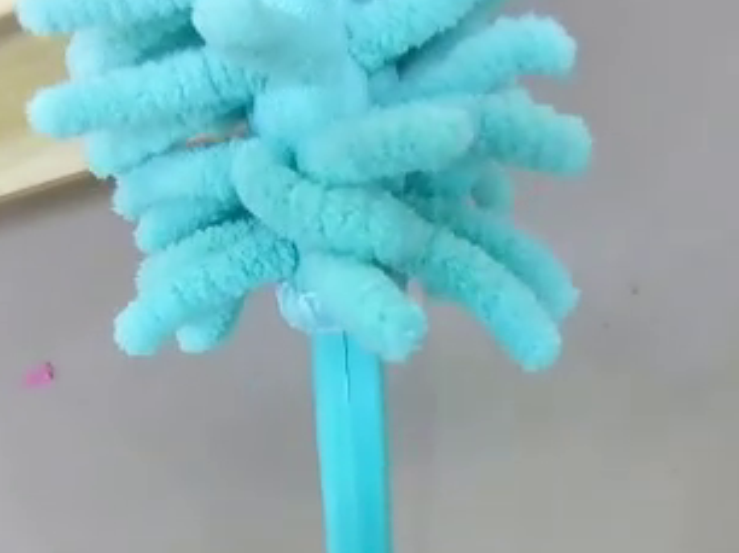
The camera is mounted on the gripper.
Question: For this image, determine the depth of the spot at pixel (x=293, y=1). Answer in inches.
Answer: 4.3 inches.

Question: For this image, determine the depth of the spot at pixel (x=27, y=153). Answer in inches.
Answer: 13.7 inches.

Question: For this image, determine the depth of the spot at pixel (x=3, y=225). Answer in inches.
Answer: 20.3 inches.

